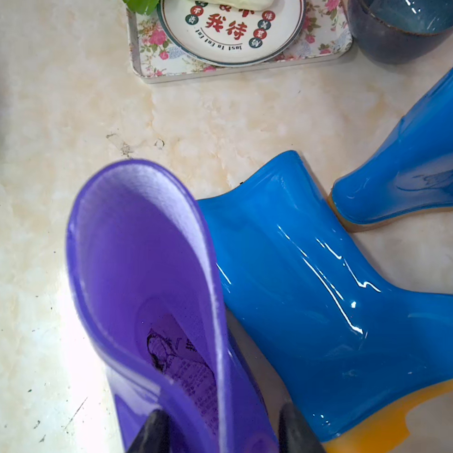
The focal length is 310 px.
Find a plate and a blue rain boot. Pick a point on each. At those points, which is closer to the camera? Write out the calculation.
Plate: at (229, 37), depth ≈ 42.0 cm
Blue rain boot: at (368, 347), depth ≈ 27.4 cm
Comparison: 27.4 < 42.0
Answer: blue rain boot
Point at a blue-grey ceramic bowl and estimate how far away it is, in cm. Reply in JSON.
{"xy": [405, 18], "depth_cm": 41.8}
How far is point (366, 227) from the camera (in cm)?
34.3
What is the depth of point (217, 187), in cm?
37.5
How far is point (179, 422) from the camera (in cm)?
9.0
